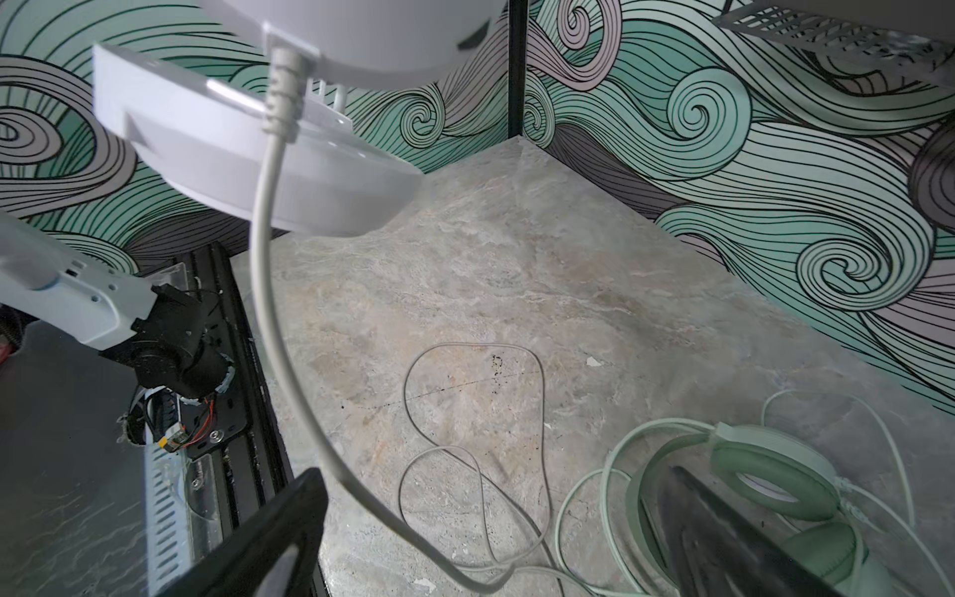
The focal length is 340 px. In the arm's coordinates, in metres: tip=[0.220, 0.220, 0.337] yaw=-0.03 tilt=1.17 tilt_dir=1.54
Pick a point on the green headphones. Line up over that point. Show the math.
Green headphones: pixel (761, 461)
Going straight down, the gripper lands at: (488, 566)
Offset right in the image ≈ 0.265 m
Offset up in the image ≈ 0.069 m
Image right, in the arm's axes = (cos(yaw), sin(yaw)) = (cos(-0.03), sin(-0.03)) = (1.000, -0.030)
Image up, in the arm's axes = (-sin(yaw), cos(yaw)) = (0.030, 1.000)
Move = offset right * image right + offset up * image up = 0.265 * (1.000, -0.030) + 0.069 * (0.030, 1.000) = (0.267, 0.061) m
New position = tip + move = (0.220, 0.220) + (0.267, 0.061) = (0.487, 0.281) m
Distance to move = sqrt(0.267^2 + 0.061^2) = 0.274 m
Lined up to begin with (within 0.02 m)? 0.274 >= 0.02, so no
